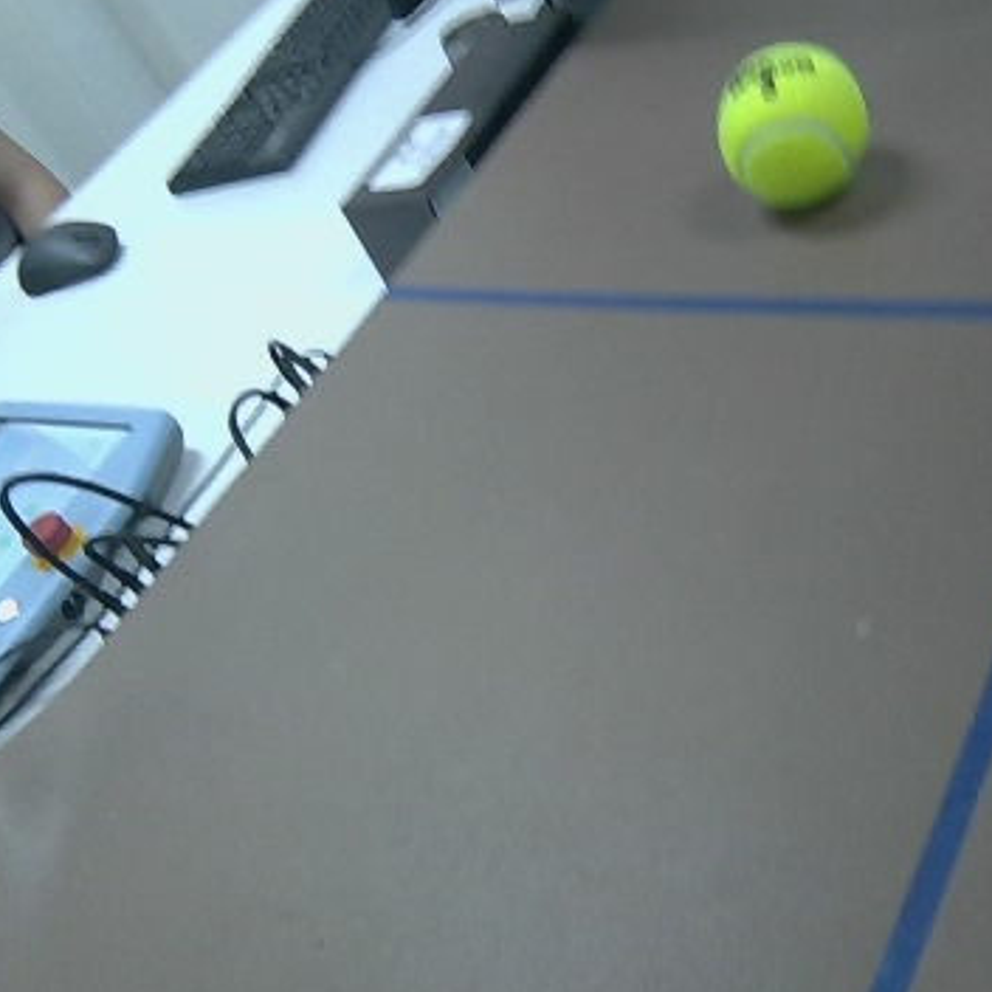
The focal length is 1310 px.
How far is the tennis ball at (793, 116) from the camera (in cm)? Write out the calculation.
True size ≈ 7.3 cm
Opposite edges: (793, 43), (793, 207)
Apparent size = 207 - 43 = 164 px
Distance = focal length × true size / apparent size = 1310 × 7.3 / 164 = 58.3 cm
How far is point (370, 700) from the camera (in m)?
0.51
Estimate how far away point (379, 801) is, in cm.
47.6
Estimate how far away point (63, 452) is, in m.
0.91
